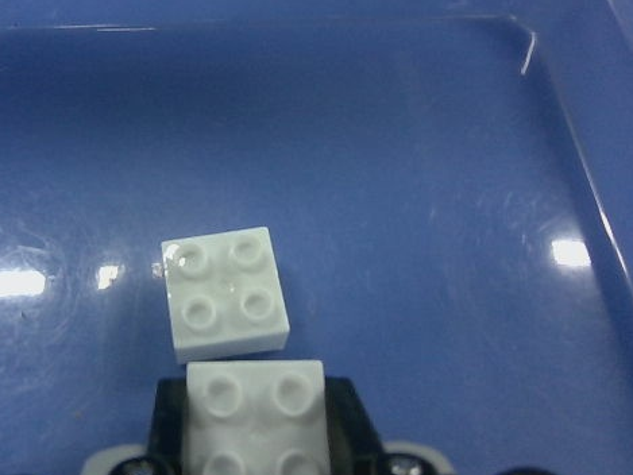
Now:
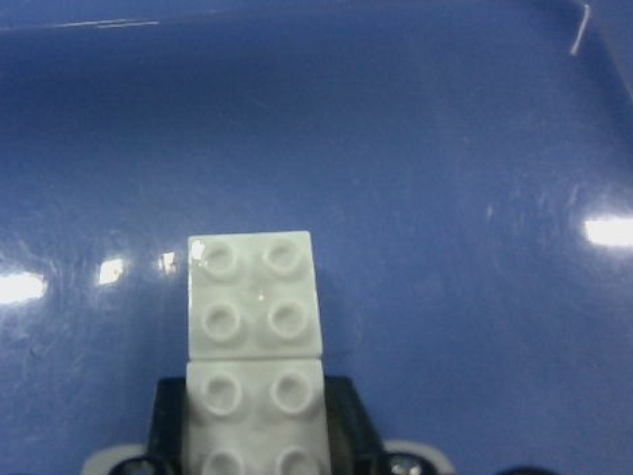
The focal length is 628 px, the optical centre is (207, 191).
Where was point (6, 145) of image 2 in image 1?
[8, 132]
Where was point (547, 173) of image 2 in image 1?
[486, 180]
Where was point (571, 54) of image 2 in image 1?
[521, 74]
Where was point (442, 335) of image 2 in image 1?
[384, 315]
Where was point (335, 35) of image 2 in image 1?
[308, 49]
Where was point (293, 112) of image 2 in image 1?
[267, 116]
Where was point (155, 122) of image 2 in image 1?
[143, 118]
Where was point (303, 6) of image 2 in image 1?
[281, 20]
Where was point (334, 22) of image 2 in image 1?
[308, 36]
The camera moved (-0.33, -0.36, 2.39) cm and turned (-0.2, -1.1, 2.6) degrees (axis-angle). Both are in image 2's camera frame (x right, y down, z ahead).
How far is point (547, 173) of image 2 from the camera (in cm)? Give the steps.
In image 1: (486, 180)
Lens distortion: small
Corrected for the turn = (486, 180) rotated by (0.2, 1.1, -2.6) degrees = (500, 165)
Parallax in x = 500 - 547 = -47 px
Pixels from centre = 500 - 207 = 293 px
Depth = (focal length * move right - pixels from centre * move ahead) / parallax = (628 * (-0.33) - 293 * 2.39) / (-47) = (-207.24 - 700.27) / (-47) = -907.51 / (-47) = 19.3 cm
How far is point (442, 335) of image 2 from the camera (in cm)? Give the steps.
In image 1: (384, 315)
Lens distortion: small
Corrected for the turn = (384, 315) rotated by (0.2, 1.1, -2.6) degrees = (402, 305)
Parallax in x = 402 - 442 = -40 px
Pixels from centre = 402 - 207 = 195 px
Depth = (focal length * move right - pixels from centre * move ahead) / parallax = (628 * (-0.33) - 195 * 2.39) / (-40) = (-207.24 - 466.05) / (-40) = -673.29 / (-40) = 16.8 cm
